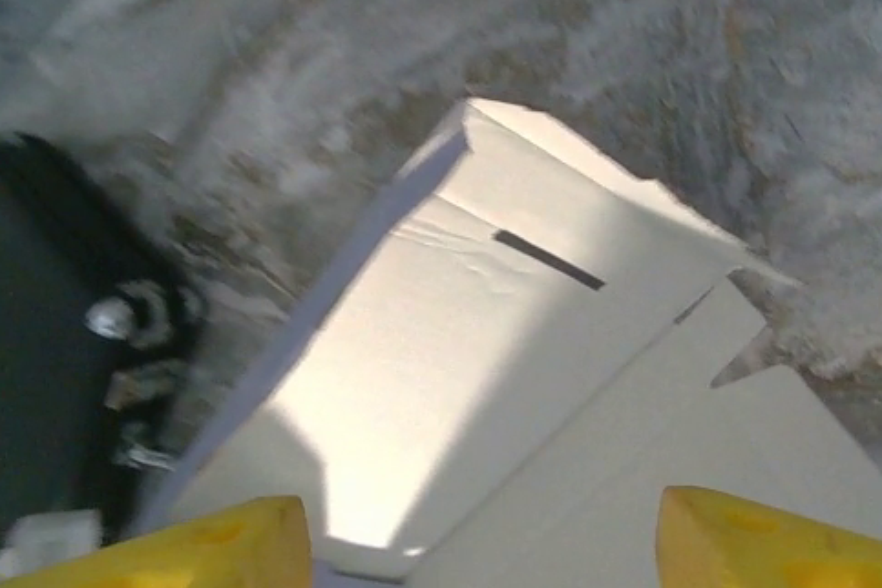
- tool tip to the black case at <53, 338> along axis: 268 mm
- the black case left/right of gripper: Left
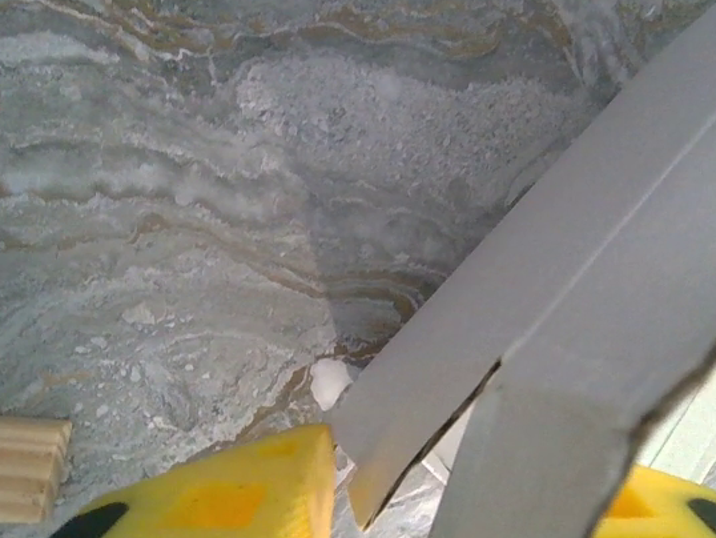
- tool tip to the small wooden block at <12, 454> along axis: 48 mm
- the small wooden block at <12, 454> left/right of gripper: Left
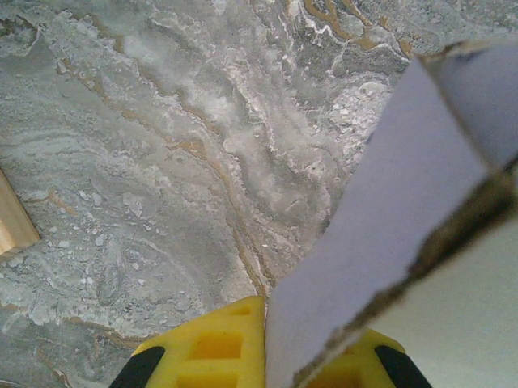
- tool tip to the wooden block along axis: 34 mm
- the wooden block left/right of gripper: Left
